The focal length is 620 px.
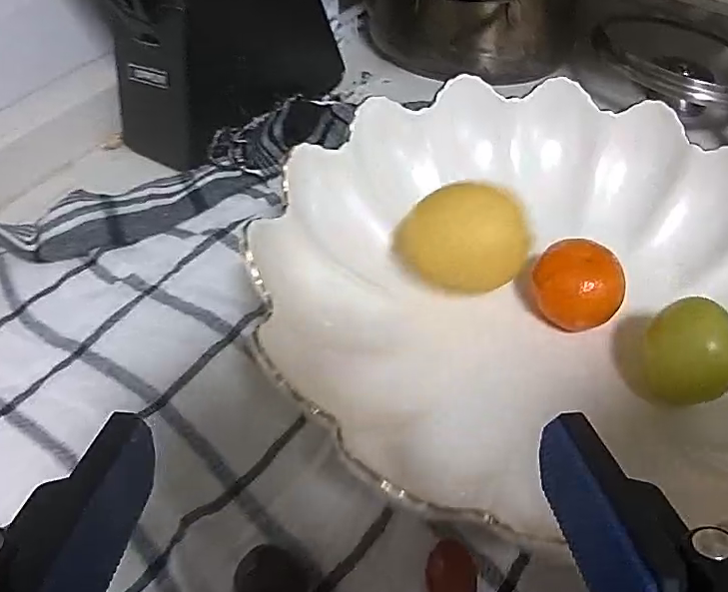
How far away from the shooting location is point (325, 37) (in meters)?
0.45

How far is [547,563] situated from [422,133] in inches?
9.41

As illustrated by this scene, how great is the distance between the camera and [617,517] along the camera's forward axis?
0.269 feet

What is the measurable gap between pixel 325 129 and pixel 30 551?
14.26 inches

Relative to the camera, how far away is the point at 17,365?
296 millimetres

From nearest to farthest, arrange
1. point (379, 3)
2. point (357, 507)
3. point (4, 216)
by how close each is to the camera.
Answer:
point (357, 507), point (4, 216), point (379, 3)

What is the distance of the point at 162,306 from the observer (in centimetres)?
32.4

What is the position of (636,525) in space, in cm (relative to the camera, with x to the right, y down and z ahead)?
(4.0, 3.4, 7.9)

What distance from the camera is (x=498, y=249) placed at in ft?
0.94

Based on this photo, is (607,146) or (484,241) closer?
(484,241)

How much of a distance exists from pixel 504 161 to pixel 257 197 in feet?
0.51

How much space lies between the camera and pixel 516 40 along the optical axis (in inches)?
18.13

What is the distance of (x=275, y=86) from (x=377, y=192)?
0.498 feet

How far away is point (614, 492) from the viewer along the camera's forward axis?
0.286 ft

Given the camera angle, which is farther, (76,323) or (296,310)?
(76,323)

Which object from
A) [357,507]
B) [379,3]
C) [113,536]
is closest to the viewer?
[113,536]

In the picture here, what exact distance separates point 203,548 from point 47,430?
10.4 cm

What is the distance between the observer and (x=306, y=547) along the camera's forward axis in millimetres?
233

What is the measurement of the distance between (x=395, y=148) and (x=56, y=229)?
0.21 metres

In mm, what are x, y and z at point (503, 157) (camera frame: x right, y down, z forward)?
(84, -82, 356)

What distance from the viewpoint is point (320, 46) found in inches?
17.66

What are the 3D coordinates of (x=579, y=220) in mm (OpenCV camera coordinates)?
(130, -44, 352)
